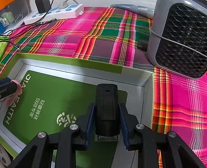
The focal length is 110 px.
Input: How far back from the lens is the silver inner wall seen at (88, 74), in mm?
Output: 149mm
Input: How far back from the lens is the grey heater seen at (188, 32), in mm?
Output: 84mm
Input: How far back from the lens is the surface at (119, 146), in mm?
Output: 106mm
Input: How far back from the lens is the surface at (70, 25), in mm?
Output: 250mm
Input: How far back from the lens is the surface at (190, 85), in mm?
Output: 142mm
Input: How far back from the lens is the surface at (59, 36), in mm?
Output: 212mm
